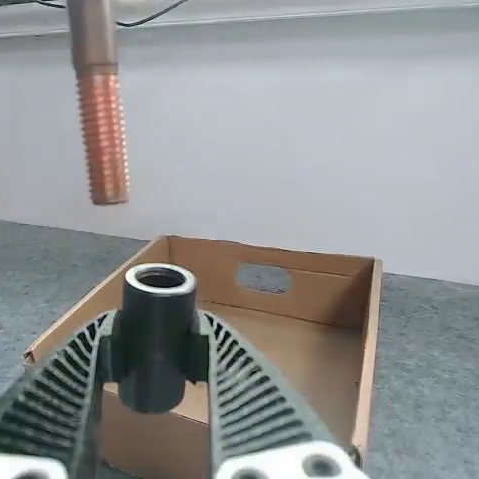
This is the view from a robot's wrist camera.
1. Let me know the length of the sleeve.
0.039 m.
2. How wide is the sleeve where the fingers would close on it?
0.021 m.
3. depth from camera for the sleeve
0.112 m.
